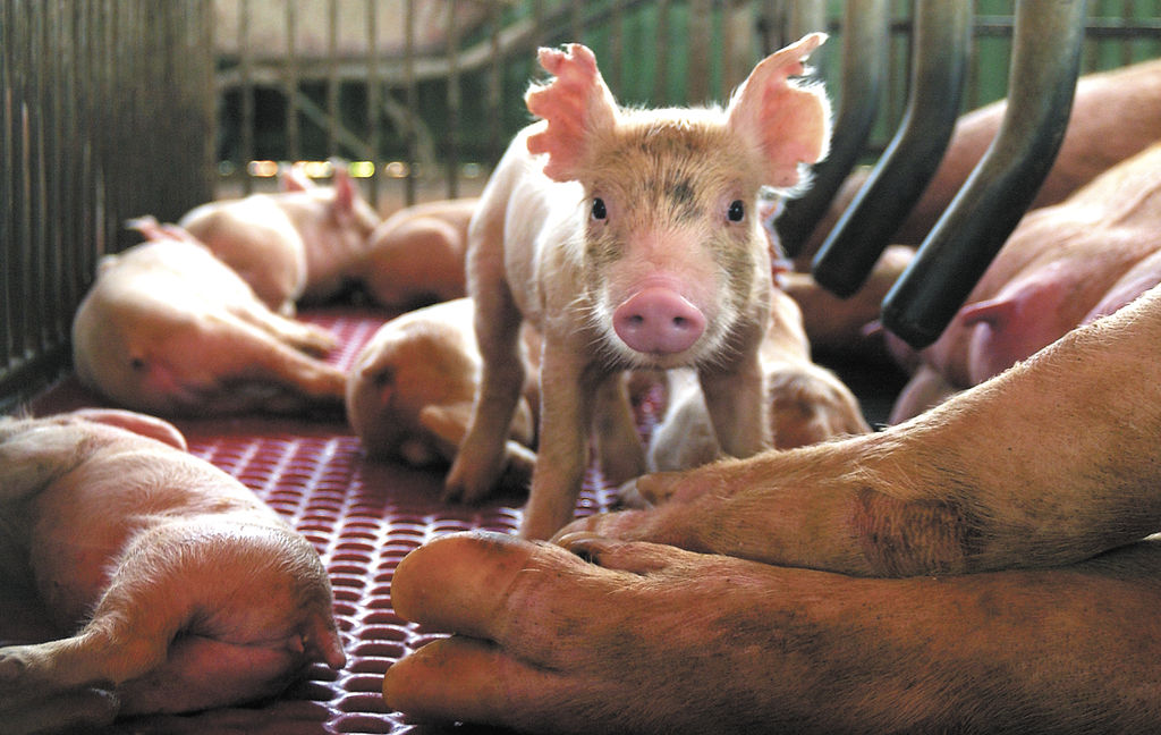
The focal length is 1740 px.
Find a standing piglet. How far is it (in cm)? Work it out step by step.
Position in the image: (628, 260)
Edge pixels: (479, 497), (813, 34)
Apparent span = sqrt((813 - 479)^2 + (497 - 34)^2) = 571 px
Real span ≈ 30.0 cm
Depth = focal length * real span / apparent span = 1740 * 30.0 / 571 = 91.4 cm
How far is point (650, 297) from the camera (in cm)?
81.8
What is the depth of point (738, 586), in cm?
72.8
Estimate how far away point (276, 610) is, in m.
0.78
